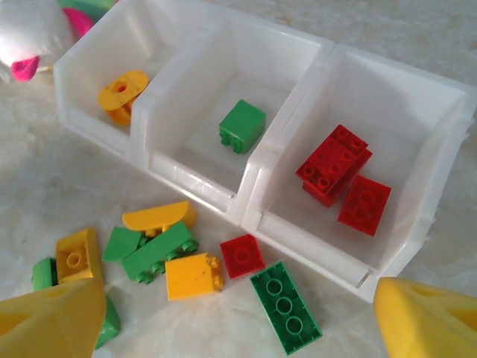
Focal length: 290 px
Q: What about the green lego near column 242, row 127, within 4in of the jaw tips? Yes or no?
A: no
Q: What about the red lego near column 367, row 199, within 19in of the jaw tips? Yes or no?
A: yes
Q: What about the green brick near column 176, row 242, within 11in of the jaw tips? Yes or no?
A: yes
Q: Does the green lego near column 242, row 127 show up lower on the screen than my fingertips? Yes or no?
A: no
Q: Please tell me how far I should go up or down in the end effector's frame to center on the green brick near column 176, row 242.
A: down by 3.4in
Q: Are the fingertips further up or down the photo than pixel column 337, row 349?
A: up
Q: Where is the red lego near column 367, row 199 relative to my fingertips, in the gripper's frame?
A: right by 4.5in; down by 2.1in; forward by 6.1in
